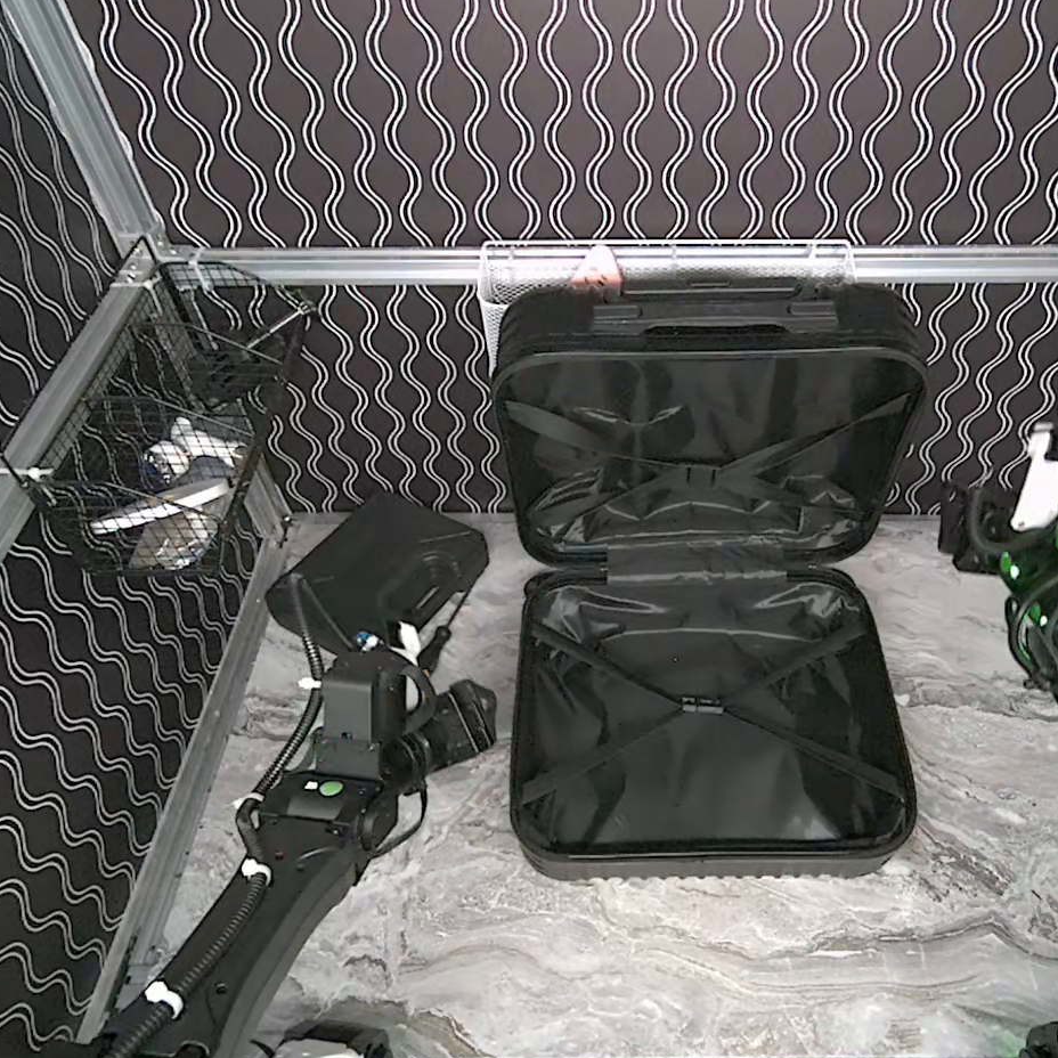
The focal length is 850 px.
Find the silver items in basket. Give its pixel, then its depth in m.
(176, 517), 0.749 m
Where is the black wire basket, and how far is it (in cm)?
(143, 457), 85.5 cm
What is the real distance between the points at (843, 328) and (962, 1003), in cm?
64.6
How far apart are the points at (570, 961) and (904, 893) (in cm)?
35.4
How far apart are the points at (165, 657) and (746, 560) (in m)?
0.701
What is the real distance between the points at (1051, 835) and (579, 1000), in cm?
53.7
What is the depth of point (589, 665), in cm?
97.4
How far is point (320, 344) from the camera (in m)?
1.055
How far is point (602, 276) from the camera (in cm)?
89.3
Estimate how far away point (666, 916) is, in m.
0.877
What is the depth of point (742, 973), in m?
0.841
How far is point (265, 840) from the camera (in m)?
0.560
